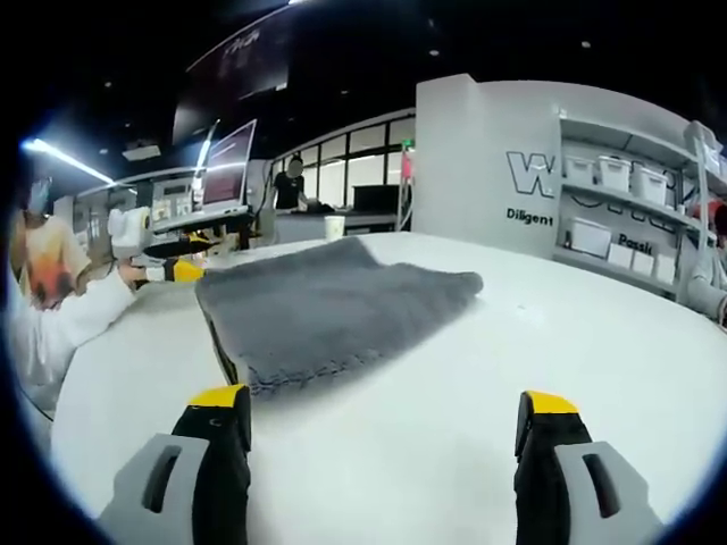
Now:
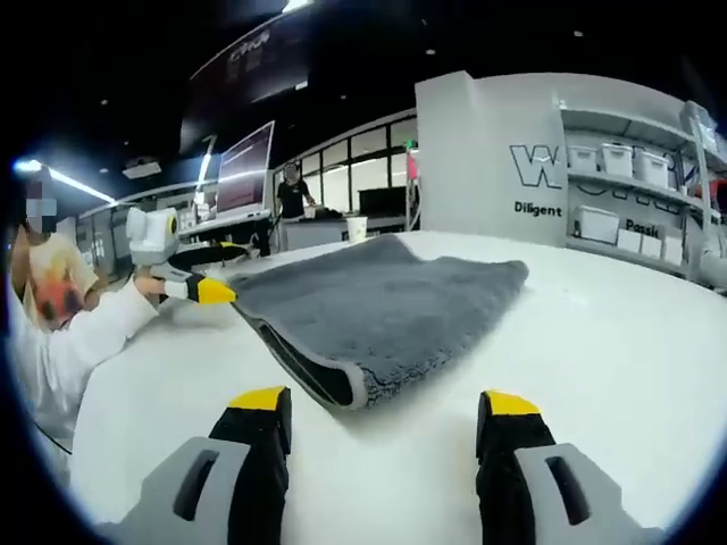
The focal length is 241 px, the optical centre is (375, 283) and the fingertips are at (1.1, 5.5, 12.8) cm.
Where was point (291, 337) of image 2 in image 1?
[224, 335]
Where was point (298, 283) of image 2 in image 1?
[258, 281]
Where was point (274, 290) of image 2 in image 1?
[234, 286]
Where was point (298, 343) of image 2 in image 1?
[226, 341]
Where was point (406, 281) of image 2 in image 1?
[356, 285]
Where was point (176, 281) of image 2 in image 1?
[156, 266]
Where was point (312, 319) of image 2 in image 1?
[258, 319]
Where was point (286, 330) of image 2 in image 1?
[224, 329]
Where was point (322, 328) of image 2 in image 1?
[263, 328]
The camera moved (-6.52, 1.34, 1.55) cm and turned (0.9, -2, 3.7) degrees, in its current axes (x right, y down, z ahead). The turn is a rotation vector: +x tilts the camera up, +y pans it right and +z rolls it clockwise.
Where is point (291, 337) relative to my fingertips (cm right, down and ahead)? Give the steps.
Same point in image 1: (224, 335)
Lens distortion: too large to triangulate
Depth ≈ 17.9 cm
Right of the camera ≈ -6.7 cm
Down from the camera ≈ 4.3 cm
From the fingertips = (right, down, depth) - fingertips = (-6.7, 4.3, 17.9) - (1.1, 5.5, 12.8) = (-7.8, -1.2, 5.1) cm
Between the fingers? no
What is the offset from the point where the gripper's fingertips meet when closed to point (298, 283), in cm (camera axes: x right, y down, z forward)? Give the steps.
Same point in image 1: (258, 281)
Lens distortion: too large to triangulate
Depth ≈ 35.3 cm
Right of the camera ≈ -11.8 cm
Down from the camera ≈ 0.0 cm
From the fingertips = (right, down, depth) - fingertips = (-11.8, 0.0, 35.3) - (1.1, 5.5, 12.8) = (-12.9, -5.5, 22.5) cm
Between the fingers? no
